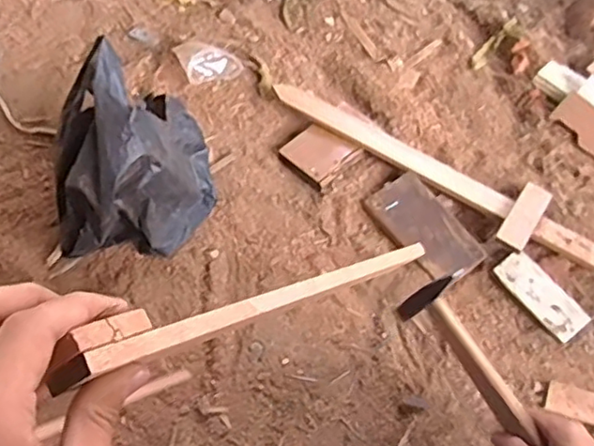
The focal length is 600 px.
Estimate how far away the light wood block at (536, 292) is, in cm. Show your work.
Edges: (503, 259), (578, 333)
Real size ≈ 13.0 cm
Size in pixels = √((578 - 503)² + (333 - 259)²) = 105 px
Distance = focal length · real size / size in pixels = 600 · 13.0 / 105 = 74.3 cm
